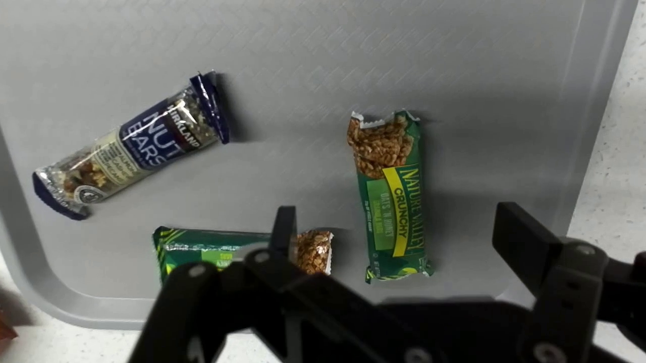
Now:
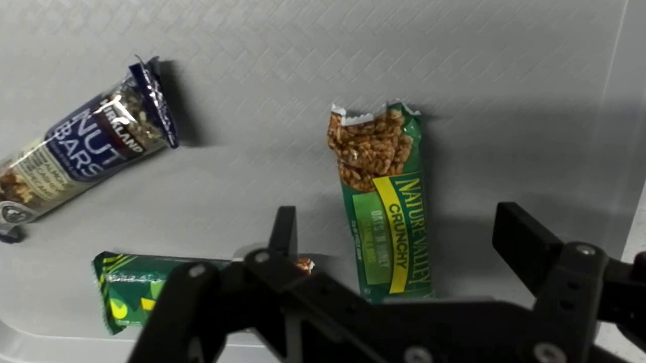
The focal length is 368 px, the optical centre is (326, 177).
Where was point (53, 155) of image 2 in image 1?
[127, 148]
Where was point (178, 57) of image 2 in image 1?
[228, 71]
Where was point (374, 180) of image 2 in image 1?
[384, 170]
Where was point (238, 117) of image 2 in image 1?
[275, 118]
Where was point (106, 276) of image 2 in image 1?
[163, 246]
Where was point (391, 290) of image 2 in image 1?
[394, 254]
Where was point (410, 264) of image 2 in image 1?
[409, 234]
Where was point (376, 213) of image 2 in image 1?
[384, 195]
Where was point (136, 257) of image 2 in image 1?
[185, 231]
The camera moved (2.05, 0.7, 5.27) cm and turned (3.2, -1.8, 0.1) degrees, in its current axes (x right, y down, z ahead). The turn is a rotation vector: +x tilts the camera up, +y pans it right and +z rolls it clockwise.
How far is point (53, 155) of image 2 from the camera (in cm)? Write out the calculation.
Match in image 1: (127, 148)
Lens distortion: small
With the camera's turn undone = (127, 148) rotated by (-3.2, 1.8, -0.1) degrees = (142, 169)
Parallax in x = 142 - 53 = 89 px
Pixels from centre = 142 - 326 = -184 px
Depth = (focal length × move right - pixels from centre × move ahead) / parallax = (368 × 2.05 - (-184) × 5.27) / 89 = (754.4 - (-969.68)) / 89 = 1724.08 / 89 = 19.4 cm
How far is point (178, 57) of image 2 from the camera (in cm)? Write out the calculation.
Match in image 1: (228, 71)
Lens distortion: small
With the camera's turn undone = (228, 71) rotated by (-3.2, 1.8, -0.1) degrees = (241, 94)
Parallax in x = 241 - 178 = 63 px
Pixels from centre = 241 - 326 = -85 px
Depth = (focal length × move right - pixels from centre × move ahead) / parallax = (368 × 2.05 - (-85) × 5.27) / 63 = (754.4 - (-447.95)) / 63 = 1202.35 / 63 = 19.1 cm
